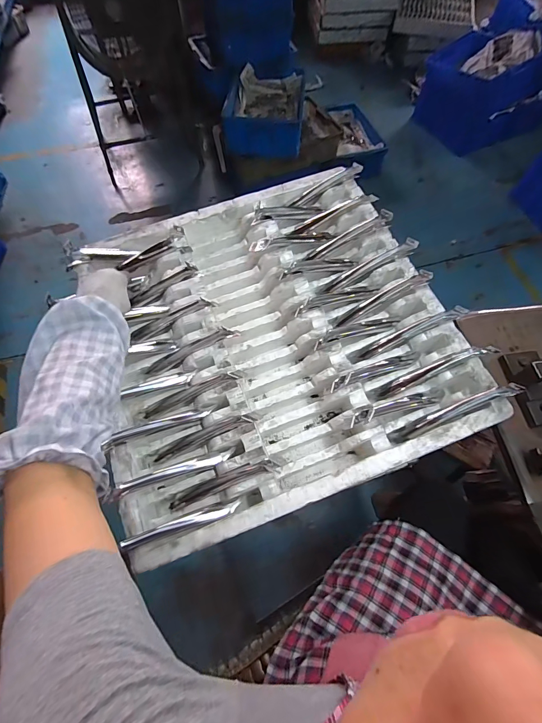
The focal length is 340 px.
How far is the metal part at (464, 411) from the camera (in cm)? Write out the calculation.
Edge pixels: (389, 439), (519, 385)
True size: about 20.0 cm
Size in the image = sqrt((519 - 389)^2 + (439 - 385)^2) = 141 px
Distance from the camera = focal length * true size / size in the image = 340 * 20.0 / 141 = 48.2 cm
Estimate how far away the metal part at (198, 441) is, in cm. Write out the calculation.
Edge pixels: (153, 461), (252, 416)
True size: about 15.7 cm
Size in the image = sqrt((252 - 153)^2 + (461 - 416)^2) = 109 px
Distance from the camera = focal length * true size / size in the image = 340 * 15.7 / 109 = 49.0 cm
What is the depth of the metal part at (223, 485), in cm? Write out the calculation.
Edge pixels: (169, 505), (275, 462)
True size: about 16.1 cm
Size in the image = sqrt((275 - 169)^2 + (505 - 462)^2) = 114 px
Distance from the camera = focal length * true size / size in the image = 340 * 16.1 / 114 = 48.0 cm
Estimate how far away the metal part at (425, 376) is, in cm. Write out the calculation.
Edge pixels: (369, 399), (491, 347)
True size: about 20.0 cm
Size in the image = sqrt((491 - 369)^2 + (399 - 347)^2) = 133 px
Distance from the camera = focal length * true size / size in the image = 340 * 20.0 / 133 = 51.1 cm
